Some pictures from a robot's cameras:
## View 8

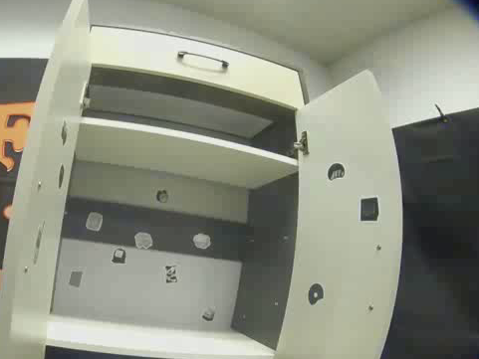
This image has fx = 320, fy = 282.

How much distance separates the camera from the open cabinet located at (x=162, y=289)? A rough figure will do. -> About 0.77 m
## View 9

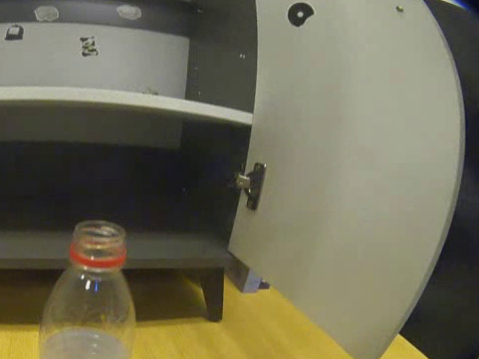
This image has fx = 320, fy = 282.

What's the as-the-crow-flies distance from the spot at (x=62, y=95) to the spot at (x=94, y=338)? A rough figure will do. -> About 0.26 m
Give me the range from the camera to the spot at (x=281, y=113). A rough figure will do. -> About 0.36 m
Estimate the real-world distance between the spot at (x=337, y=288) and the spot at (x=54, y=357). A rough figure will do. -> About 0.23 m
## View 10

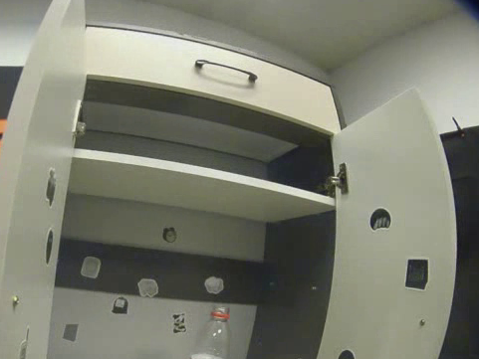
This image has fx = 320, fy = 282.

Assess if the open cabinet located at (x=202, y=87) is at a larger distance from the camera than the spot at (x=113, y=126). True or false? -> False
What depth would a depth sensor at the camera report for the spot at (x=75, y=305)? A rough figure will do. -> About 0.55 m
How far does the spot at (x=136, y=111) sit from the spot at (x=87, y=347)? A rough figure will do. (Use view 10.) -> About 0.59 m
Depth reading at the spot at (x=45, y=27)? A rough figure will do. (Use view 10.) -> About 0.19 m
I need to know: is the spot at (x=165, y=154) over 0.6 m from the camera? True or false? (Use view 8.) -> True
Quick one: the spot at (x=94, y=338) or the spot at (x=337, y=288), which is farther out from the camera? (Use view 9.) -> The spot at (x=337, y=288)
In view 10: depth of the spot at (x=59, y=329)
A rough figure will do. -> About 0.52 m
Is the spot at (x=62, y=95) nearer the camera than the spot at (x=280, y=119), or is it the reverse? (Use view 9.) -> The spot at (x=62, y=95)
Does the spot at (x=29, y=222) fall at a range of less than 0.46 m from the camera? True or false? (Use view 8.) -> True
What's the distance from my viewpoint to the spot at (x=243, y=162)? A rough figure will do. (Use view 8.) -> About 0.74 m
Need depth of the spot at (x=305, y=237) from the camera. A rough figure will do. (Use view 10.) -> About 0.68 m
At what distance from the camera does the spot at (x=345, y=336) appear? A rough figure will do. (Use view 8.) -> About 0.44 m
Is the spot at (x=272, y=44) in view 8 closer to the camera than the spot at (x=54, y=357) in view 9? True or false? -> False
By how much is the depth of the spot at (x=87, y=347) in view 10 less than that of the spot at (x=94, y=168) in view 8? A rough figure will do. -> 0.25 m
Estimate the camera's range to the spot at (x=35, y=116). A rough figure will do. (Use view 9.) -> About 0.47 m
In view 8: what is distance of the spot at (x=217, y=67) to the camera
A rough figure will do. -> About 0.73 m
